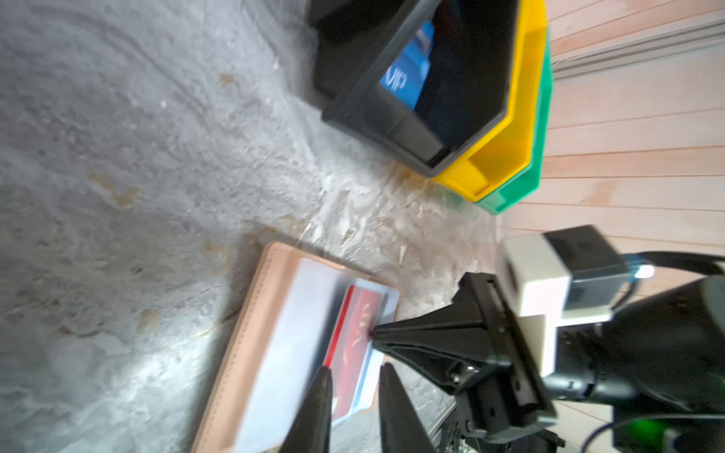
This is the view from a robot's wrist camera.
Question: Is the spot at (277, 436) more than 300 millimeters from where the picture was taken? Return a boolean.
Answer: False

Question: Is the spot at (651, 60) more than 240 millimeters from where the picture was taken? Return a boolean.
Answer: True

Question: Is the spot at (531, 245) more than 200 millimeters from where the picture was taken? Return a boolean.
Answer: False

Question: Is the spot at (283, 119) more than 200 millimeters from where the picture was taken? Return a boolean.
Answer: False

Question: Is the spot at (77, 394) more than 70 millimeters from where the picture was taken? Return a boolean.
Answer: True

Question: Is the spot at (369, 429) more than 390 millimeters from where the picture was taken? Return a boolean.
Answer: False

